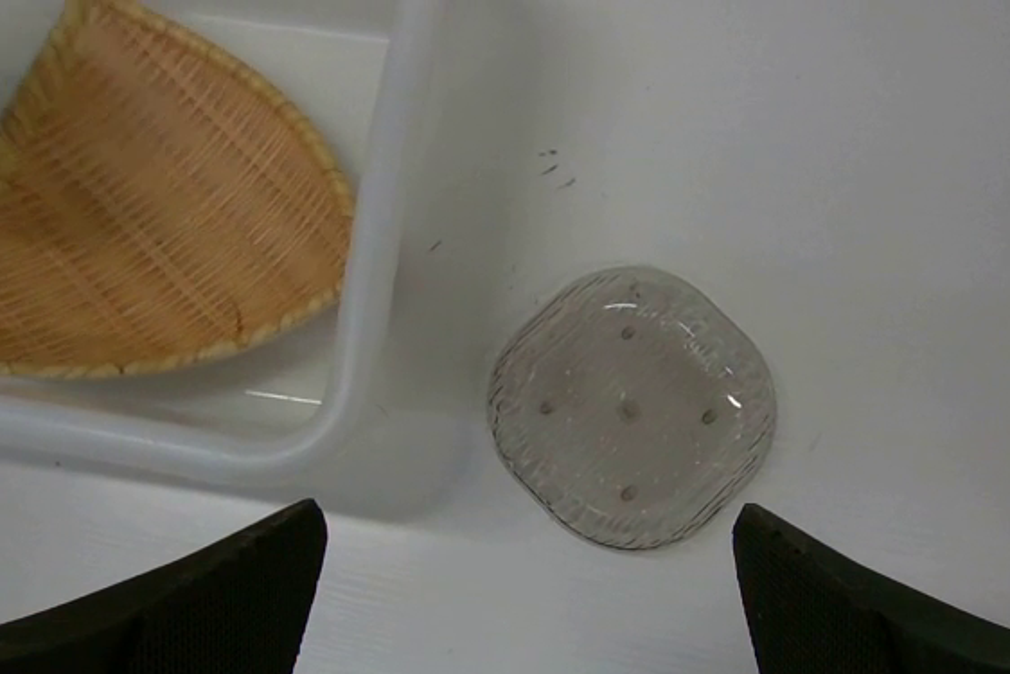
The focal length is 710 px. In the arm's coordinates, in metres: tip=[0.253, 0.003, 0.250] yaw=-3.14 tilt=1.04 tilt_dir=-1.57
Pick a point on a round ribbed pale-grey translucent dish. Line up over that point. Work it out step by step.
Round ribbed pale-grey translucent dish: pixel (633, 399)
Where the gripper would land: (545, 535)
Gap right in the image ≈ 0.048 m
Gap up in the image ≈ 0.075 m
Image right, in the arm's axes = (cos(yaw), sin(yaw)) = (cos(-3.14), sin(-3.14)) = (-1.000, -0.002)
Image up, in the arm's axes = (-sin(yaw), cos(yaw)) = (0.002, -1.000)
Move = gap right * image right + gap up * image up = 0.048 * (-1.000, -0.002) + 0.075 * (0.002, -1.000) = (-0.048, -0.075) m
Goal = tip + move = (0.253, 0.003) + (-0.048, -0.075) = (0.205, -0.072) m
Distance to move = sqrt((-0.048)^2 + (-0.075)^2) = 0.089 m
Lined up to begin with (within 0.02 m)? 0.089 >= 0.02, so no
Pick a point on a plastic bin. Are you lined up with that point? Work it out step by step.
Plastic bin: pixel (254, 417)
Where the gripper would land: (545, 535)
Gap right in the image ≈ -0.162 m
Gap up in the image ≈ 0.063 m
Image right, in the arm's axes = (cos(yaw), sin(yaw)) = (cos(-3.14), sin(-3.14)) = (-1.000, -0.002)
Image up, in the arm's axes = (-sin(yaw), cos(yaw)) = (0.002, -1.000)
Move = gap right * image right + gap up * image up = -0.162 * (-1.000, -0.002) + 0.063 * (0.002, -1.000) = (0.162, -0.063) m
Goal = tip + move = (0.253, 0.003) + (0.162, -0.063) = (0.415, -0.060) m
Distance to move = sqrt(0.162^2 + (-0.063)^2) = 0.174 m
Lined up (within 0.02 m)? 0.174 >= 0.02, so no
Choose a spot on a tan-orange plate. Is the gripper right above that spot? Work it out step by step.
Tan-orange plate: pixel (157, 207)
Where the gripper would land: (545, 535)
Gap right in the image ≈ -0.217 m
Gap up in the image ≈ 0.177 m
Image right, in the arm's axes = (cos(yaw), sin(yaw)) = (cos(-3.14), sin(-3.14)) = (-1.000, -0.002)
Image up, in the arm's axes = (-sin(yaw), cos(yaw)) = (0.002, -1.000)
Move = gap right * image right + gap up * image up = -0.217 * (-1.000, -0.002) + 0.177 * (0.002, -1.000) = (0.217, -0.177) m
Goal = tip + move = (0.253, 0.003) + (0.217, -0.177) = (0.470, -0.174) m
Distance to move = sqrt(0.217^2 + (-0.177)^2) = 0.280 m
Lined up (within 0.02 m)? 0.280 >= 0.02, so no
